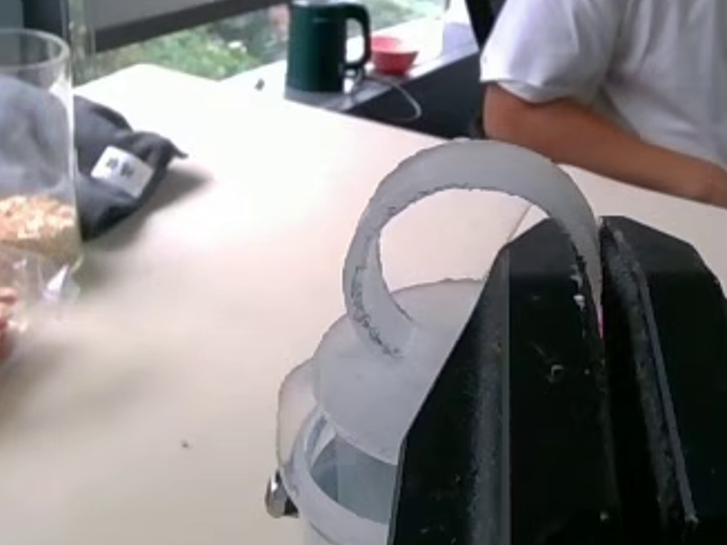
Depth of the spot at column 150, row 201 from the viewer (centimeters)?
57.5 cm
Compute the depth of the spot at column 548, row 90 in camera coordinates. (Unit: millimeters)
911 mm
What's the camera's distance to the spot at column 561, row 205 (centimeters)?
9.7 cm
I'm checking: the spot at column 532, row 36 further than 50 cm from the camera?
yes
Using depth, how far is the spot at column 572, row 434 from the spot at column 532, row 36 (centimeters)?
89.2 cm
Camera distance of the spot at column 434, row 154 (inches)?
4.0 in
